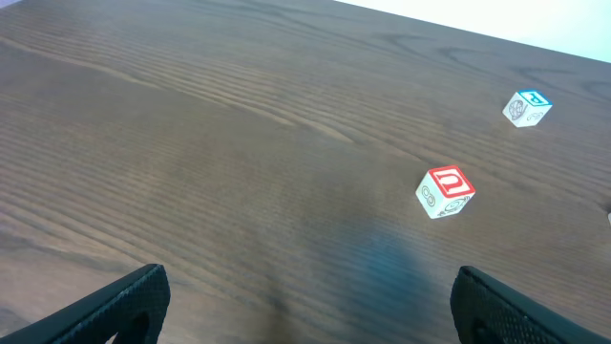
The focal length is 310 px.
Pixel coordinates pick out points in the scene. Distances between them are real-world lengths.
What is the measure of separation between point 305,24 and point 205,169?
1.038 ft

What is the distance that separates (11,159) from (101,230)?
11.8 centimetres

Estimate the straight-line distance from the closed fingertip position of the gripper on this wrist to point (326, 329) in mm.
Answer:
124

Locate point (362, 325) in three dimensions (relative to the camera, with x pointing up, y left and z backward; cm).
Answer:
(-10.0, -3.6, -20.3)

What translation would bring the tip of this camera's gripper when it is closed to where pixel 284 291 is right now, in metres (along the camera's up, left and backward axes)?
(-0.048, 0.015, -0.117)

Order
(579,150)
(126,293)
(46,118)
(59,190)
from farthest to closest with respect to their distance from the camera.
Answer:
1. (579,150)
2. (46,118)
3. (59,190)
4. (126,293)

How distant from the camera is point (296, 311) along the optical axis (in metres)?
0.204

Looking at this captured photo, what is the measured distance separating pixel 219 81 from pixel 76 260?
230 mm

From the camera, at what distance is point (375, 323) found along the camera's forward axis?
20.4cm

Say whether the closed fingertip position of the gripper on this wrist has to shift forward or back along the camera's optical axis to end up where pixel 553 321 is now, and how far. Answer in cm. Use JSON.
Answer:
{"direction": "back", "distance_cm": 3.3}

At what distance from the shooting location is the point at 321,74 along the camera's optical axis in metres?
0.392

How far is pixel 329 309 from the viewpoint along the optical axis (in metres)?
0.207

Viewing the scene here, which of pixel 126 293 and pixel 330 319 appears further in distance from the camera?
pixel 330 319

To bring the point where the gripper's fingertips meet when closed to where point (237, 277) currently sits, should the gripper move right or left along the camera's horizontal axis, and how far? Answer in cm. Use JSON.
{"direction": "left", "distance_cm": 4.8}

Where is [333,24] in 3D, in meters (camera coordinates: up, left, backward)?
(0.233, -0.040, -0.487)

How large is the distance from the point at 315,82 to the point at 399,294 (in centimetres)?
25.9

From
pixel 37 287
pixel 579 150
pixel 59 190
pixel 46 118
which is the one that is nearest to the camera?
pixel 37 287

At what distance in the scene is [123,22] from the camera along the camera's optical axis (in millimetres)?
429

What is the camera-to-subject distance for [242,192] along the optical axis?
0.262m

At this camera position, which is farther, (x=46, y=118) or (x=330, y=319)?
(x=46, y=118)

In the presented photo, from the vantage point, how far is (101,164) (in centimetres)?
26.6

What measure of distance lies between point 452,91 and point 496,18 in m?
0.225

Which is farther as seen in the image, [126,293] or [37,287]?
[37,287]

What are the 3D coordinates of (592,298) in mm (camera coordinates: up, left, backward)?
(-94, -213, -231)

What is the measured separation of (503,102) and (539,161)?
0.100 metres

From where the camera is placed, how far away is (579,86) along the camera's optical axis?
436mm

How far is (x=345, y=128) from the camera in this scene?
1.075 ft
